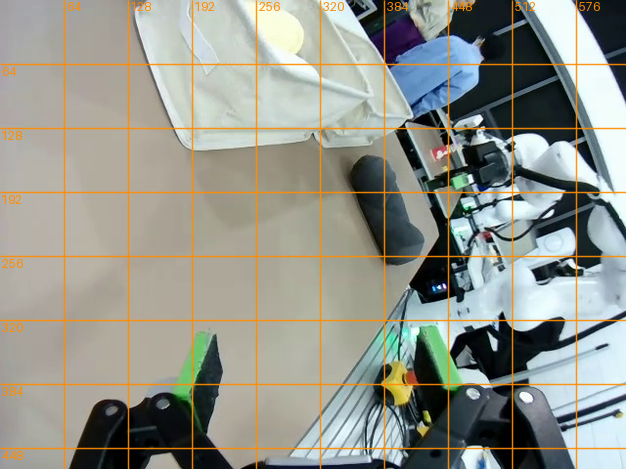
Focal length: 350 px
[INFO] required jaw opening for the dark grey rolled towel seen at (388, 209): 0.078 meters
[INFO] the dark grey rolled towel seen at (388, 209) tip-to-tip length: 0.210 meters
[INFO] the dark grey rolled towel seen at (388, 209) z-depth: 0.623 meters
